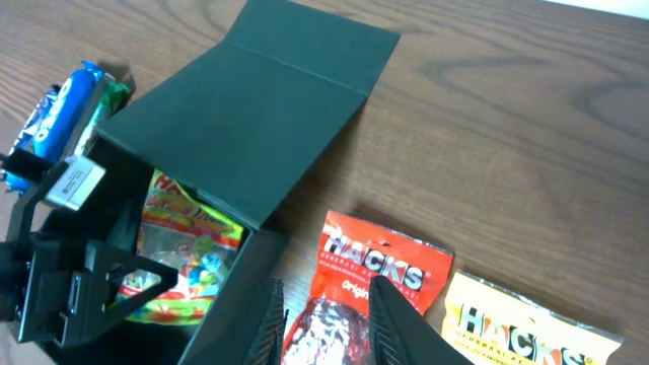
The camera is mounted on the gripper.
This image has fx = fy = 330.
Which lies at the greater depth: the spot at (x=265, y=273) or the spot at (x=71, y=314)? the spot at (x=265, y=273)
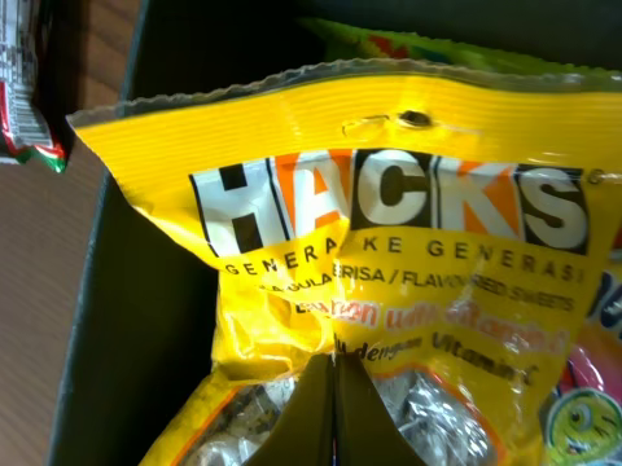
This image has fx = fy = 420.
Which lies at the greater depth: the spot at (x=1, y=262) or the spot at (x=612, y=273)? the spot at (x=1, y=262)
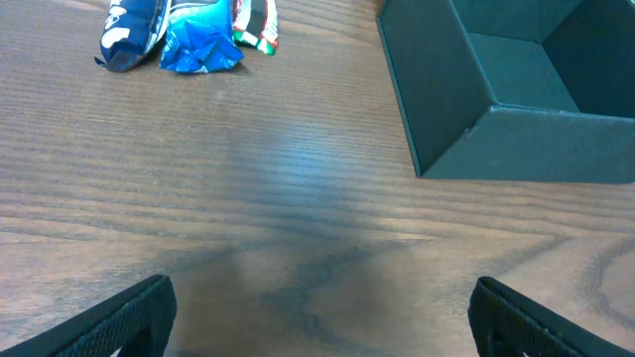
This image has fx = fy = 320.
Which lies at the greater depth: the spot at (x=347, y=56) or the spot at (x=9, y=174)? the spot at (x=347, y=56)
